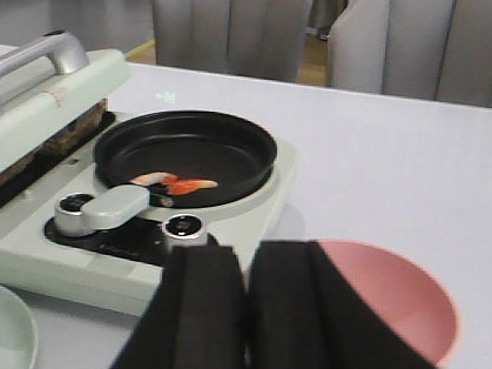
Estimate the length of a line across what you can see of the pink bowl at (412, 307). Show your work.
Actual size ≈ 9.7 cm
Opposite edges: (351, 241), (454, 345)
Apparent size = √((454 − 351)² + (345 − 241)²) = 146 px
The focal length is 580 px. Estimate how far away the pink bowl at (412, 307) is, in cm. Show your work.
Depth = focal length × actual size ÷ apparent size = 580 × 9.7 ÷ 146 = 38.5 cm
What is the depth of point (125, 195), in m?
0.41
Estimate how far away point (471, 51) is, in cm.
123.6
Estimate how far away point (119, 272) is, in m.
0.39
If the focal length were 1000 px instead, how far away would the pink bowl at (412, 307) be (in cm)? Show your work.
Depth = focal length × actual size ÷ apparent size = 1000 × 9.7 ÷ 146 = 66.4 cm
